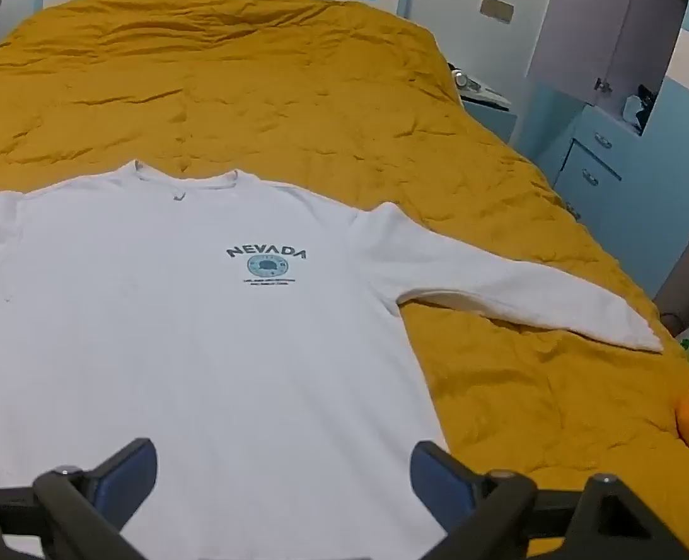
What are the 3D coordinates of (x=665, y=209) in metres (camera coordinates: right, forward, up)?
(1.217, 1.483, 0.302)

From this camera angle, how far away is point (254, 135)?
918mm

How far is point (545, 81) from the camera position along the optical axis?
1790 mm

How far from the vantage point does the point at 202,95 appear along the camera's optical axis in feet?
3.616

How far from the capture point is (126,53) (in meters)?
1.336

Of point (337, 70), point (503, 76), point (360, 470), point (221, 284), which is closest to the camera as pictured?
point (360, 470)

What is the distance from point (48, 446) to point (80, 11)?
1705mm

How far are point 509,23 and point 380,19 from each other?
30.12 inches

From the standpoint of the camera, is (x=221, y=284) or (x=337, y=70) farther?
(x=337, y=70)

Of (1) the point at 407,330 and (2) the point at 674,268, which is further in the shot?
(2) the point at 674,268

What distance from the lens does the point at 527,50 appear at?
210.9 centimetres

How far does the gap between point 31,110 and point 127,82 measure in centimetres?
29.0

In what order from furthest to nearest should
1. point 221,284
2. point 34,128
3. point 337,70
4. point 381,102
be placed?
point 337,70
point 381,102
point 34,128
point 221,284

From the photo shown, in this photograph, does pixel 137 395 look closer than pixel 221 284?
Yes

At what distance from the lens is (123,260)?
53.0cm

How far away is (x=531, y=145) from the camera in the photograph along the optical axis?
90.94 inches

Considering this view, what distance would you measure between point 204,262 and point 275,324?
13.1 cm

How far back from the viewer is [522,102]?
228.0 centimetres

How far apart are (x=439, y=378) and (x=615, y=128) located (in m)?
1.806

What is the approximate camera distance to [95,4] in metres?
1.369

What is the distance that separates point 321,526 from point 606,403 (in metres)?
0.365

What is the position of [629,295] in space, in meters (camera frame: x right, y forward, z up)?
(0.513, 0.742, -0.012)

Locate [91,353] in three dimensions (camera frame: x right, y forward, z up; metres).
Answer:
(-0.245, 0.410, -0.067)
